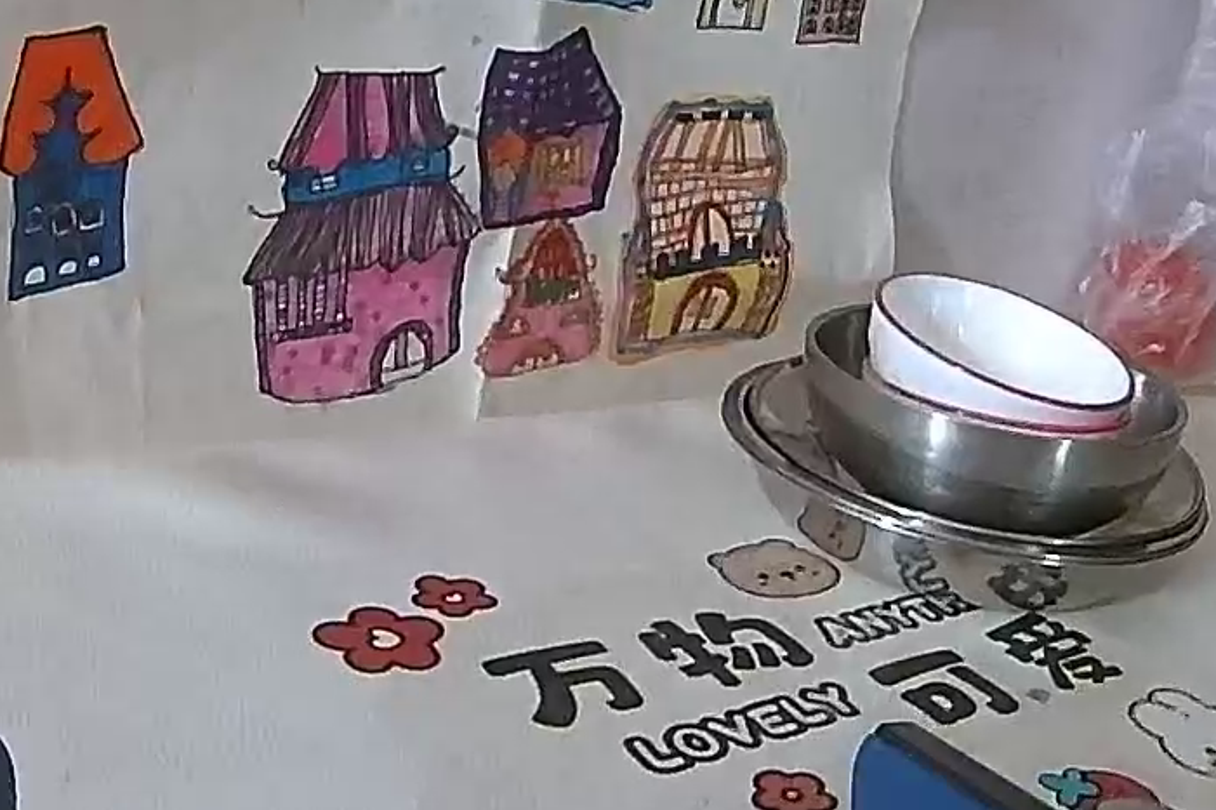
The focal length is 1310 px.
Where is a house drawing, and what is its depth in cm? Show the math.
Pixel: (355, 272)
Endpoints: (361, 72), (361, 395)
Size in the image = 395 - 72 = 323 px
Actual size ≈ 11.0 cm
Depth = focal length × actual size / size in the image = 1310 × 11.0 / 323 = 44.6 cm
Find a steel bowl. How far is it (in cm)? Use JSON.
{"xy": [916, 452], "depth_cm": 35.4}
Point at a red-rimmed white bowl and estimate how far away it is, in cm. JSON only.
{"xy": [1060, 374], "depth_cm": 37.5}
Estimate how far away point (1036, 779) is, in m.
0.28
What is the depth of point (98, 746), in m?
0.27
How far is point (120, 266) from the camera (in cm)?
39.3
